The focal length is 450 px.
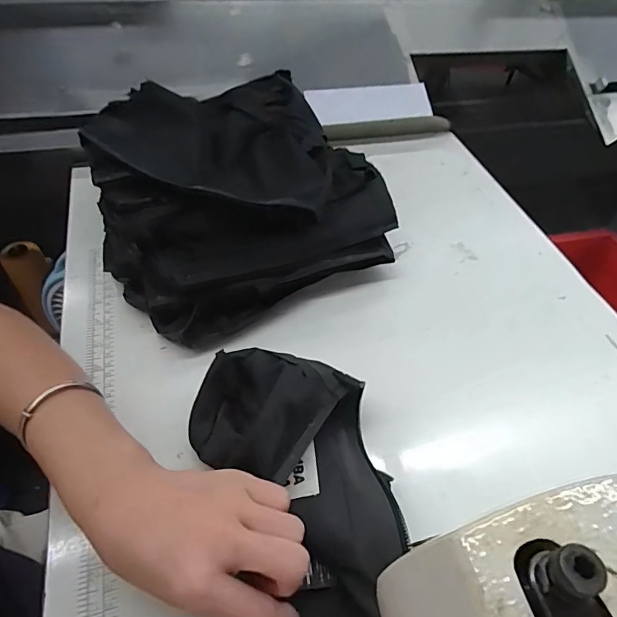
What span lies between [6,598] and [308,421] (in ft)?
0.966

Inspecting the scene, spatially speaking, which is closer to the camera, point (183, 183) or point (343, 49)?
point (183, 183)

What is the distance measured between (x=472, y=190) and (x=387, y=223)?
0.675ft

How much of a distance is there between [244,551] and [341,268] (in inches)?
10.80

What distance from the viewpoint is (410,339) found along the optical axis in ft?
1.400

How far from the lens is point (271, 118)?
471mm

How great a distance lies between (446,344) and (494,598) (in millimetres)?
344

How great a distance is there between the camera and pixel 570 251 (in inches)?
41.69

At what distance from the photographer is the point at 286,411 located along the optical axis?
296mm

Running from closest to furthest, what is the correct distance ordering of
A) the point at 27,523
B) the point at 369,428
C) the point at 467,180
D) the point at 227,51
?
the point at 369,428
the point at 27,523
the point at 467,180
the point at 227,51

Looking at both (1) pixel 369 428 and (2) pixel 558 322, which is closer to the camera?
(1) pixel 369 428

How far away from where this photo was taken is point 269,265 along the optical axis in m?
0.410

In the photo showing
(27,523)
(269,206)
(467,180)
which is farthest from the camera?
(467,180)

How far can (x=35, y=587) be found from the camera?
1.226ft

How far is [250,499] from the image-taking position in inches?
9.79

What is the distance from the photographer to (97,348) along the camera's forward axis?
393 millimetres

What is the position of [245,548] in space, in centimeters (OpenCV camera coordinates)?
(-3.2, 12.1, 22.7)

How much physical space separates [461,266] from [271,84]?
0.296m

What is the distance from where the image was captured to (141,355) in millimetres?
392

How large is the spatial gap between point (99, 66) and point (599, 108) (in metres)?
0.939

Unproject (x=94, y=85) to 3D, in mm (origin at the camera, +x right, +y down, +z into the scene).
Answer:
(-349, -364, 733)

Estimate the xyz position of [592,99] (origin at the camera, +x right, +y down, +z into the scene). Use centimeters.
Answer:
(56.8, -41.8, 89.9)

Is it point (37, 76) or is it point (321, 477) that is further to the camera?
point (37, 76)
